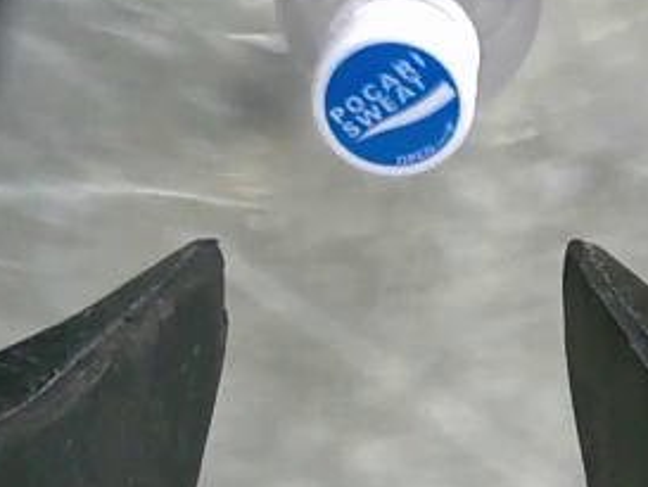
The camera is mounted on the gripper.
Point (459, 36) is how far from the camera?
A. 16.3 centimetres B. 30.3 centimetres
A.
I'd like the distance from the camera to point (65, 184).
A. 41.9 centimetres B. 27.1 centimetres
A.
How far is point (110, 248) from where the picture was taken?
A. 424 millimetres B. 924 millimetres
A.
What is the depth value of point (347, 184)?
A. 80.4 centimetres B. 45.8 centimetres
B.
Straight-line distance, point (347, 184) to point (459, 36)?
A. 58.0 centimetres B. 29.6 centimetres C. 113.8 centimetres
B.
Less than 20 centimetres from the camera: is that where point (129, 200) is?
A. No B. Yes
A.
